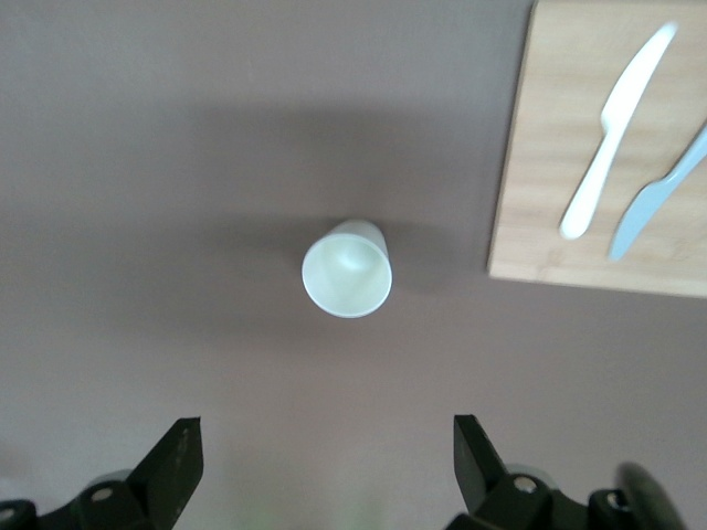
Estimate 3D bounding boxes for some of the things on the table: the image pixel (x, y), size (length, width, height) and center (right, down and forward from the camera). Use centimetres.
white cup: [314, 282]; [7.6, 7.5, 7.8]; [-0.1, -0.4, 40.0] cm

